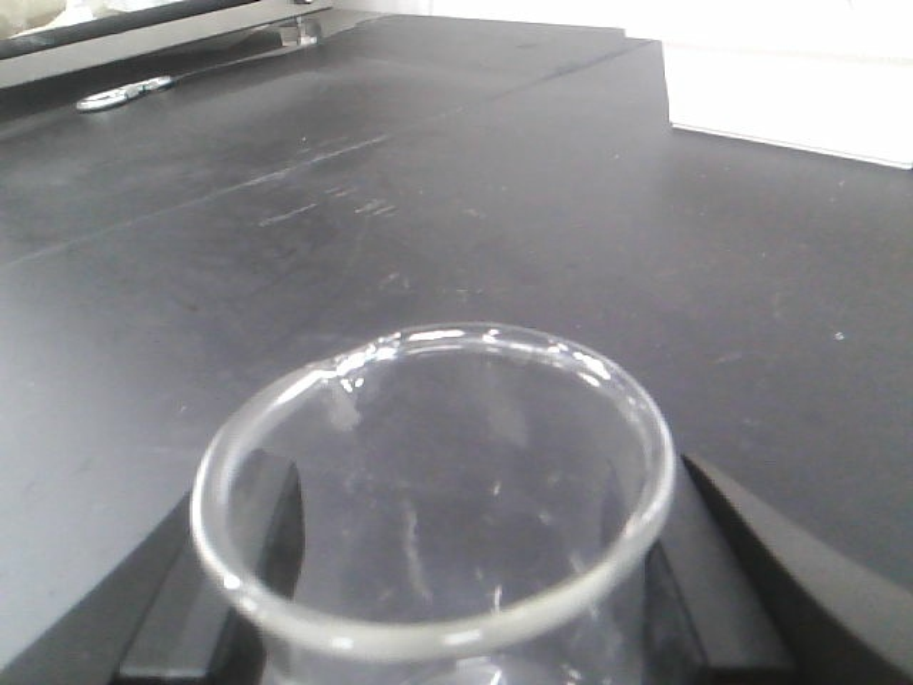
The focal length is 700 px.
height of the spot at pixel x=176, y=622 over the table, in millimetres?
79
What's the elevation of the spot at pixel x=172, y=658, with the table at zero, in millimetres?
80
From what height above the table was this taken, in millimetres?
141
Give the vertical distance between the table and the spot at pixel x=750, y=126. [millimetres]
15
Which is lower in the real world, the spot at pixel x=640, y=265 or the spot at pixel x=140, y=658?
spot at pixel x=640, y=265
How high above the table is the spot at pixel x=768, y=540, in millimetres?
73
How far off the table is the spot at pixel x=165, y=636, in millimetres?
80
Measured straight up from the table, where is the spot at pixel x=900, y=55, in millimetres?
60
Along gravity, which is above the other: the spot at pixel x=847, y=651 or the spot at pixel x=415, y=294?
spot at pixel x=847, y=651
